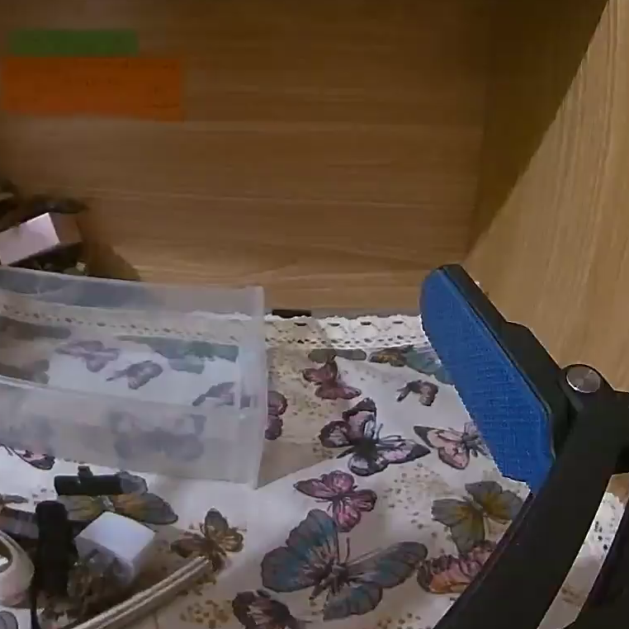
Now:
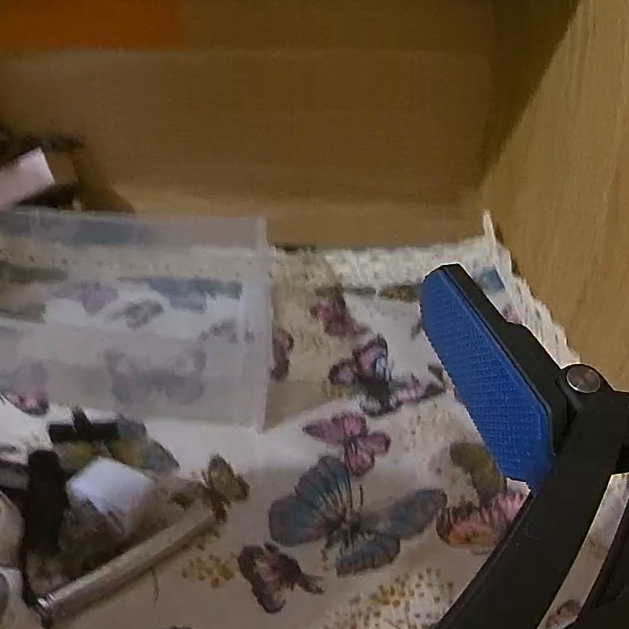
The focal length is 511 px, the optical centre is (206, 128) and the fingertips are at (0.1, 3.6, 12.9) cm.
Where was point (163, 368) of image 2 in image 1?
[163, 428]
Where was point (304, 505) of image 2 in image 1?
[294, 556]
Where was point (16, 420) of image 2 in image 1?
[23, 473]
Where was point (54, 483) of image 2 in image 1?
[62, 531]
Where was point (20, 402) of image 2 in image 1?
[27, 456]
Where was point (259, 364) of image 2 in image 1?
[255, 424]
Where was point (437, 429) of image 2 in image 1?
[421, 487]
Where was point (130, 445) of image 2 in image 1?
[132, 499]
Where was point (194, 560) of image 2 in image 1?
[192, 605]
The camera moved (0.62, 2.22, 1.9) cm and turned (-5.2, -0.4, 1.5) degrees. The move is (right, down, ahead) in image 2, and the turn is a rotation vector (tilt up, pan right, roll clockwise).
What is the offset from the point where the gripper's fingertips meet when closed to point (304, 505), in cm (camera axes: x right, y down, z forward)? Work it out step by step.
In image 1: (294, 556)
Lens distortion: too large to triangulate
Estimated depth ≈ 22.1 cm
Right of the camera ≈ 5.4 cm
Down from the camera ≈ 20.8 cm
From the fingertips = (right, down, depth) - fingertips = (5.4, 20.8, 22.1) - (0.1, 3.6, 12.9) = (5.3, 17.2, 9.2) cm
Would closing now pinch that exact spot? no
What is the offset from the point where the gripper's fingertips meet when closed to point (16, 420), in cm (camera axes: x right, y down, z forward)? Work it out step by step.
In image 1: (23, 473)
Lens distortion: too large to triangulate
Estimated depth ≈ 27.9 cm
Right of the camera ≈ -12.5 cm
Down from the camera ≈ 19.2 cm
From the fingertips = (right, down, depth) - fingertips = (-12.5, 19.2, 27.9) - (0.1, 3.6, 12.9) = (-12.6, 15.6, 15.0) cm
Would closing now pinch that exact spot? no
